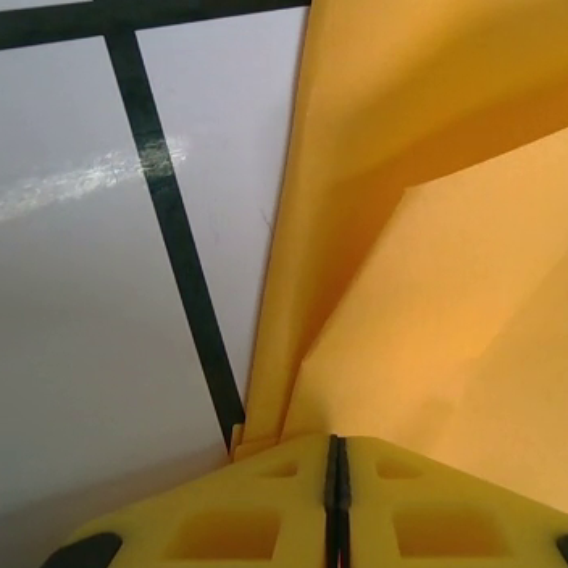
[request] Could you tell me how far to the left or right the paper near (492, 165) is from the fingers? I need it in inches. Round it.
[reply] Just about 1 inch to the right.
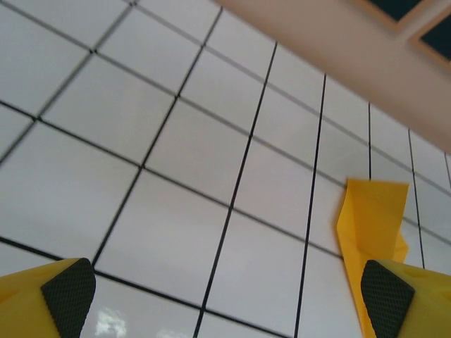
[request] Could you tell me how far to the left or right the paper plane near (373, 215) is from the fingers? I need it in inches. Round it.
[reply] Just about 7 inches to the right.
